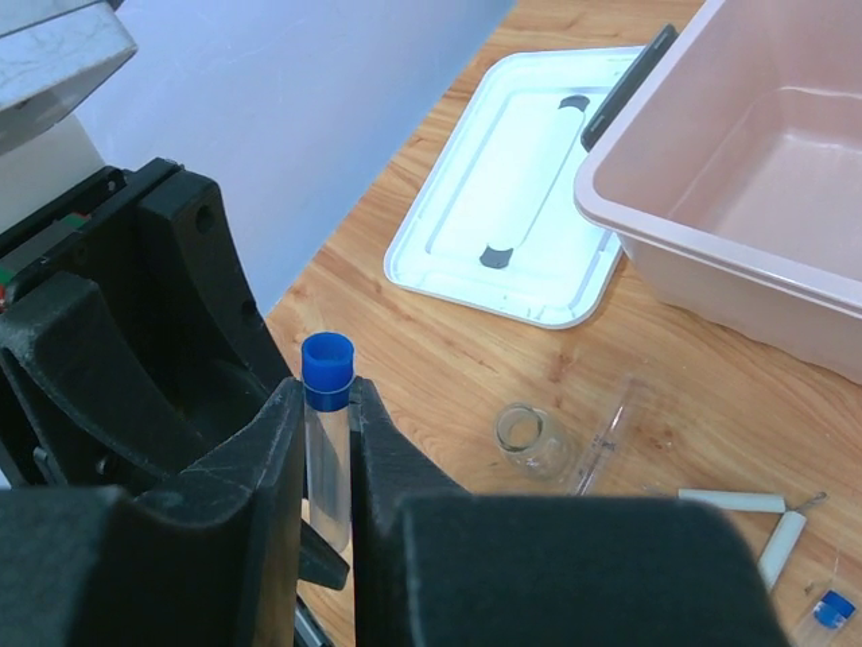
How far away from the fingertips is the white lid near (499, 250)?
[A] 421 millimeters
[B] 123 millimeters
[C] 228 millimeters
[A] 421 millimeters

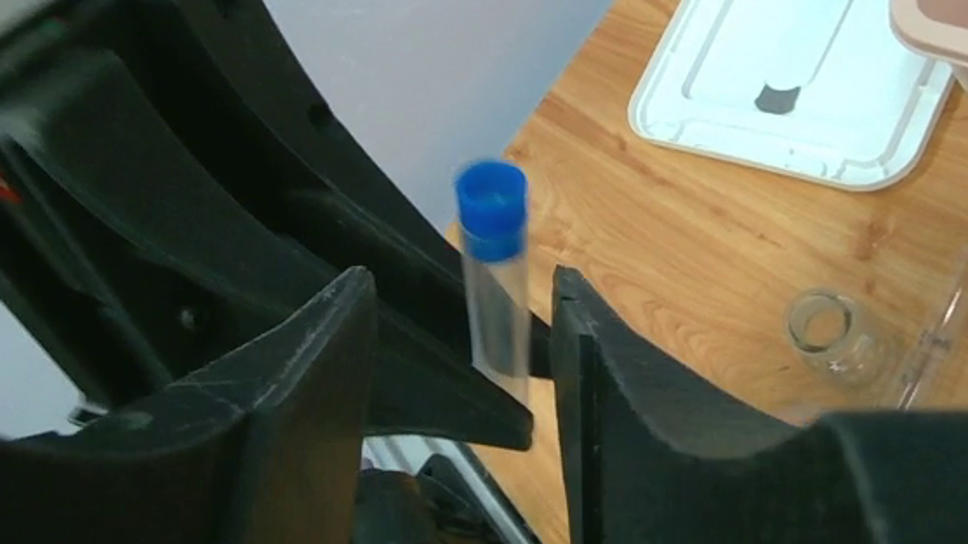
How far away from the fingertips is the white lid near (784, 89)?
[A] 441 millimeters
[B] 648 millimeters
[A] 441 millimeters

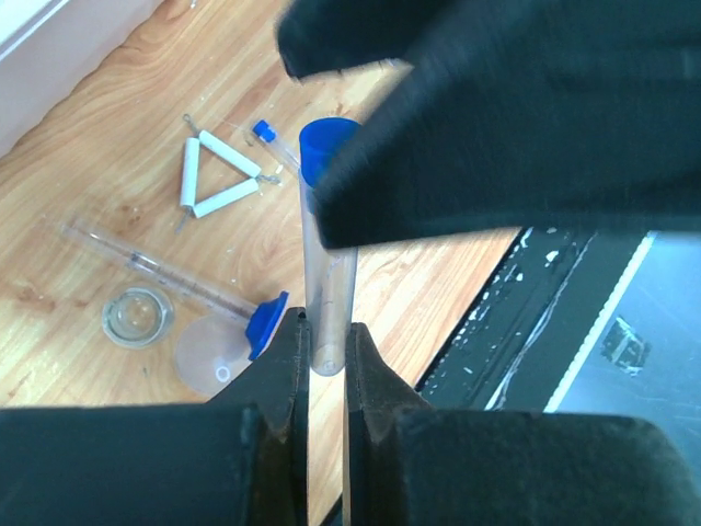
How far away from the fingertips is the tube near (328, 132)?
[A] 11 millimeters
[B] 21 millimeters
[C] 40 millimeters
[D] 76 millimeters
[D] 76 millimeters

